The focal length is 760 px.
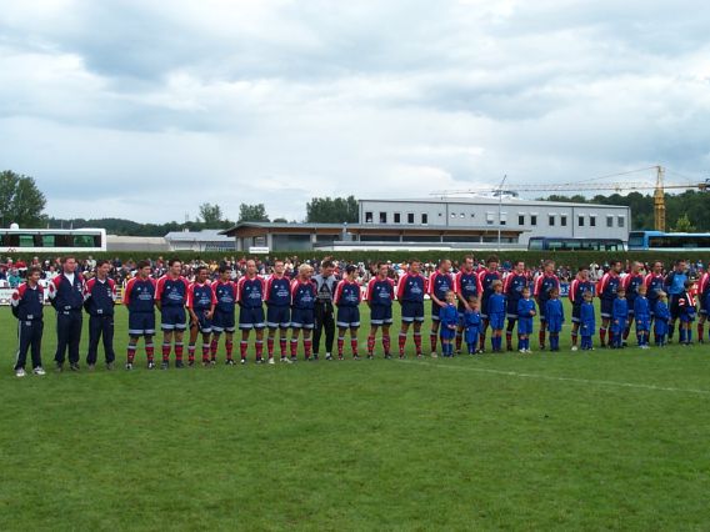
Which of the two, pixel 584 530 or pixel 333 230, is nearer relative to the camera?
pixel 584 530

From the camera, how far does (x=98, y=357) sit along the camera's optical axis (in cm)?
1639

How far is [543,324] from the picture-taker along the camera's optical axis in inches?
688

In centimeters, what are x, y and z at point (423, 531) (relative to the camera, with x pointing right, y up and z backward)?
(52, -205, -583)

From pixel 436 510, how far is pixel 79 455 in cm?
402

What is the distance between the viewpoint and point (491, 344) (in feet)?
56.9

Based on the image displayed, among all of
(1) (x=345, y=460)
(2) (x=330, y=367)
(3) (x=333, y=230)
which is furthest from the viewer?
(3) (x=333, y=230)

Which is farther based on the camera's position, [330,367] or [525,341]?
[525,341]

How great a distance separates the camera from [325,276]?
1618cm

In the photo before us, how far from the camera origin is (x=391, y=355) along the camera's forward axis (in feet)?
54.7

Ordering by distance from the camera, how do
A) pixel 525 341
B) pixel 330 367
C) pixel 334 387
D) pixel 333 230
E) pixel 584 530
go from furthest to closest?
pixel 333 230 > pixel 525 341 > pixel 330 367 > pixel 334 387 > pixel 584 530

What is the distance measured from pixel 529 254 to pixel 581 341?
118ft

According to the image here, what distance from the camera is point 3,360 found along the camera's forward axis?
15779 millimetres

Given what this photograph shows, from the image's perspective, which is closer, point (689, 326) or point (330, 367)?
point (330, 367)

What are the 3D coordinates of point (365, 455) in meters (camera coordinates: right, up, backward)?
(0.11, -1.99, -7.94)

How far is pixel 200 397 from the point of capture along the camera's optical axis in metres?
11.3

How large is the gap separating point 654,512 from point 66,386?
9.47 m

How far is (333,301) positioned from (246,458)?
840 centimetres

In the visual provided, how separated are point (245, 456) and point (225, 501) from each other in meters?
1.40

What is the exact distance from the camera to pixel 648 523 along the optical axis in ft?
19.5

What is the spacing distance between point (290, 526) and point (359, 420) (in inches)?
145

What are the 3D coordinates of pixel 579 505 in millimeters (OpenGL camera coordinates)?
(1890, -2017, -6373)

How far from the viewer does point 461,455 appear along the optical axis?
7.90m
